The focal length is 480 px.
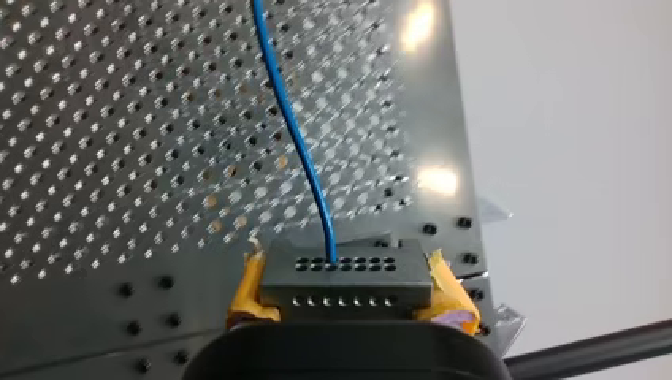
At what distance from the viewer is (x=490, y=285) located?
0.398m

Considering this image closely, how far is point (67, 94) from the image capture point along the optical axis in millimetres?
357

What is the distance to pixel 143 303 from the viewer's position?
37.2 cm

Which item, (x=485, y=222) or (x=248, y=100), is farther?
(x=485, y=222)

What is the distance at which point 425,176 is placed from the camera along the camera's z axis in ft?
1.274

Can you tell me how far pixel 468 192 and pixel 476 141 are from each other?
5.0 centimetres

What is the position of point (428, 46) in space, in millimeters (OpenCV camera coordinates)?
(72, -125, 382)

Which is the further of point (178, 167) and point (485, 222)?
point (485, 222)

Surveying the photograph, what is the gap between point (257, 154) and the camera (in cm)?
37.3

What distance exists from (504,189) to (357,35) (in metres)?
0.182

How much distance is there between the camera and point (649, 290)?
0.452m

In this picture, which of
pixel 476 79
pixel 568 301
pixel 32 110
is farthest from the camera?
pixel 568 301

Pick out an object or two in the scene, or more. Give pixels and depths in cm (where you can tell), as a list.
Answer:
- blue cable [306, 151]
- grey block connector [344, 274]
- perforated table [119, 119]: 36.2 cm

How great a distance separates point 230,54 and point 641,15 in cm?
35.5

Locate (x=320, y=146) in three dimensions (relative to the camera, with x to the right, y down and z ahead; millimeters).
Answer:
(-14, -45, 378)

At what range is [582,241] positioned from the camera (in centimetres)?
43.3

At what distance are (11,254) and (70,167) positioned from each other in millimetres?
80

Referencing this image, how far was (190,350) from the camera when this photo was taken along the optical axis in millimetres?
378
